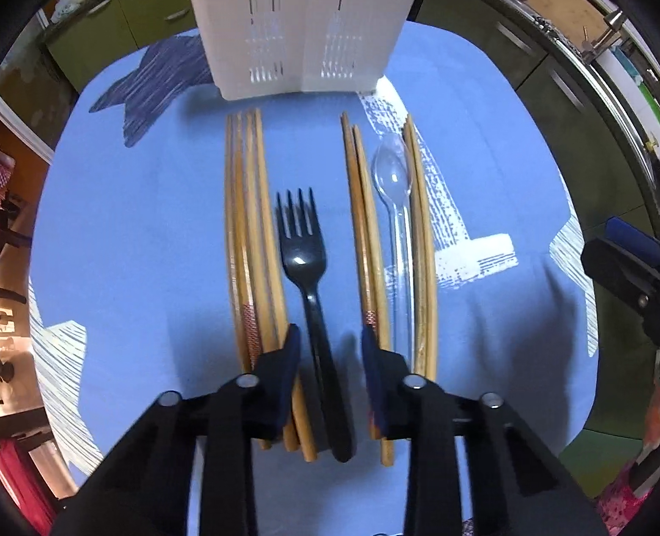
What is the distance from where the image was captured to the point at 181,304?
14.0 centimetres

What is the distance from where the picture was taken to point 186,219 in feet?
0.490

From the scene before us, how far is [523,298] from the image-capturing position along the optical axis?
0.549 feet

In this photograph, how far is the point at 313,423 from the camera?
136 millimetres

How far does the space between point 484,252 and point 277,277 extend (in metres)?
0.147

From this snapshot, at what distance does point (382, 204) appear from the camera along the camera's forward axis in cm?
16.7

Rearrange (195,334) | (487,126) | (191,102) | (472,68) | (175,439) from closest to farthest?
(175,439), (195,334), (191,102), (487,126), (472,68)

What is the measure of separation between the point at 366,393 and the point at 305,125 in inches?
7.40

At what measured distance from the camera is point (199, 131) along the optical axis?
0.163m

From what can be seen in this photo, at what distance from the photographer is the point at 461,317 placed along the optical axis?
158 mm

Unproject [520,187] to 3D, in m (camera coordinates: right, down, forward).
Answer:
(0.178, -0.076, 0.188)

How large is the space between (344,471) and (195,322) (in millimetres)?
135

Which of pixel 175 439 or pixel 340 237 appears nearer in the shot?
pixel 175 439

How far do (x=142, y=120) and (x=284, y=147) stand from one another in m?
0.146

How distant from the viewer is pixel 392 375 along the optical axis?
85 mm

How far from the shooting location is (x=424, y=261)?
15.9cm

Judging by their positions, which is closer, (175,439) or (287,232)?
(175,439)

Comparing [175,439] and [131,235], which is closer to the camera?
[175,439]

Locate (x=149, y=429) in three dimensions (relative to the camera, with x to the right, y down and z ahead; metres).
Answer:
(-0.052, 0.046, 0.050)

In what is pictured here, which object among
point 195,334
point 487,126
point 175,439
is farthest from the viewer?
point 487,126

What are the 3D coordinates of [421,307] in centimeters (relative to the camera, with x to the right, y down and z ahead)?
(5.6, 2.4, 15.3)

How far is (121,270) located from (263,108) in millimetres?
161

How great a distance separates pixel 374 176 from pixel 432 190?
0.150 ft
